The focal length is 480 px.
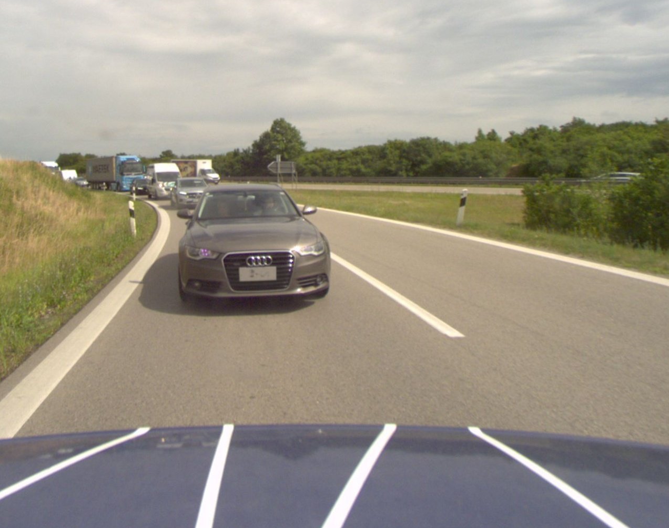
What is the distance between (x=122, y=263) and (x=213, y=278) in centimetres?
495

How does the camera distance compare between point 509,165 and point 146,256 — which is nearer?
point 146,256

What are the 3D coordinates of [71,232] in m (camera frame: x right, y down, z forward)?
(-9.41, -1.00, 15.61)

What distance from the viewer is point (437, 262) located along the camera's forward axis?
9558 mm

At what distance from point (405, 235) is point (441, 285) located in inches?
221

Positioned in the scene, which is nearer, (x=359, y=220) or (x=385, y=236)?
(x=385, y=236)

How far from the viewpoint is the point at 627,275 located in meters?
8.56

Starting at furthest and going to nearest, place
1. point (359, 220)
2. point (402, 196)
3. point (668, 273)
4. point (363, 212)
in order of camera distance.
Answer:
1. point (402, 196)
2. point (363, 212)
3. point (359, 220)
4. point (668, 273)

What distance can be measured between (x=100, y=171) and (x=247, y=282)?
186ft

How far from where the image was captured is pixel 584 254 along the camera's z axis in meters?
10.2

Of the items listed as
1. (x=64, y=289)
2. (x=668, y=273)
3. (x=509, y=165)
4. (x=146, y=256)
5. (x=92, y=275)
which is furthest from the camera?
(x=509, y=165)

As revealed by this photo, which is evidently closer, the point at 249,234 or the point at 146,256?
the point at 249,234

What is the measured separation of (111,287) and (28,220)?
9114 mm

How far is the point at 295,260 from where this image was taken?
5.75 metres

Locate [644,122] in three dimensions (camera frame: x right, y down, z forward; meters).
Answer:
(41.25, -20.27, 74.82)

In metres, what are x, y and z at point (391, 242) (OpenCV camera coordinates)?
(1.21, -0.57, 12.10)

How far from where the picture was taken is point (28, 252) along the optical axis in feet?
37.9

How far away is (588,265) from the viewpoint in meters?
9.32

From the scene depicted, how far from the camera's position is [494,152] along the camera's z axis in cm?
6854

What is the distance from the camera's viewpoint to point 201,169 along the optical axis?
61.1 m

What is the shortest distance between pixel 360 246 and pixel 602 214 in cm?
1082

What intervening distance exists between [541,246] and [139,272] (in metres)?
8.10

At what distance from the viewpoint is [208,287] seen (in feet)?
18.0
